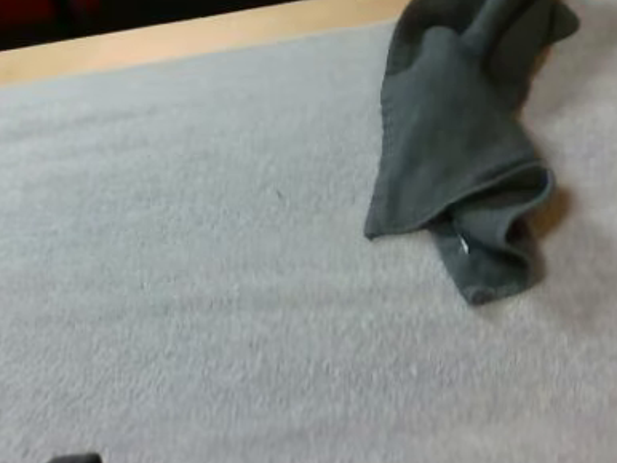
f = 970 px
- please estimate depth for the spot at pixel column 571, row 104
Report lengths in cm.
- Close to 62.2cm.
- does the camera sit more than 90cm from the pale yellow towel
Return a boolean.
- There isn't a pale yellow towel in this view.
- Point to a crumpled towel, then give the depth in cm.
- column 462, row 134, 60.0cm
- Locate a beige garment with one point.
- I can't tell, because I don't see any beige garment.
